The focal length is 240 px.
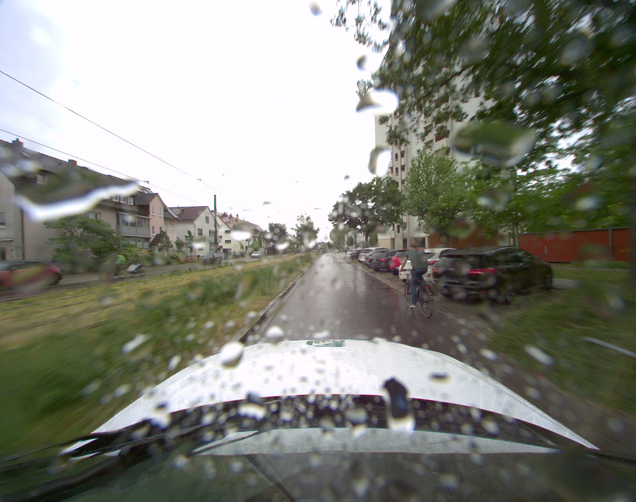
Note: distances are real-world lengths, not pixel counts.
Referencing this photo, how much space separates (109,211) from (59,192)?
4909 millimetres

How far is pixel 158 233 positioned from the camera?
33718mm

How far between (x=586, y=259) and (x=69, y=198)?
42.1 m

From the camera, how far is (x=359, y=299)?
7471 millimetres

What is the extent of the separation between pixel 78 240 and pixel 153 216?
1404cm

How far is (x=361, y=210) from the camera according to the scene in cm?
2710

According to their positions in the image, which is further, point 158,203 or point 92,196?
point 158,203

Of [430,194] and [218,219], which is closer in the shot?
[430,194]

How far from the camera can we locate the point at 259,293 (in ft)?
24.9

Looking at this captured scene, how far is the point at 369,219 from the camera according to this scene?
29395 mm

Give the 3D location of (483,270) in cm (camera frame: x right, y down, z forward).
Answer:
(388, 51, 571)

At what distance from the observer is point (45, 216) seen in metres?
20.8

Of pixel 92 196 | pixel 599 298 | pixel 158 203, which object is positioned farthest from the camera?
pixel 158 203

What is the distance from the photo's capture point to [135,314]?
5.68 metres

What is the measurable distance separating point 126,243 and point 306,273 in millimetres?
23612

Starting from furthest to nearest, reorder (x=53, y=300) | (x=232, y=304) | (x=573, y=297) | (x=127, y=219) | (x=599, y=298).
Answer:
(x=127, y=219), (x=53, y=300), (x=232, y=304), (x=573, y=297), (x=599, y=298)

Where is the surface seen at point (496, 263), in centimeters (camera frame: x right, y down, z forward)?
(451, 36, 617)

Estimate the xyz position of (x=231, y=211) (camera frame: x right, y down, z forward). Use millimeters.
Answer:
(-26012, -10806, 67628)

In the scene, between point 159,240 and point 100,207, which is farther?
point 159,240

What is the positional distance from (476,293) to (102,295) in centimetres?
1290

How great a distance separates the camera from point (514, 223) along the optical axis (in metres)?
13.9

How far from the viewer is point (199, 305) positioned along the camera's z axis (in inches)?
241

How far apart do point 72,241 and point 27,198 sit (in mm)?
5137
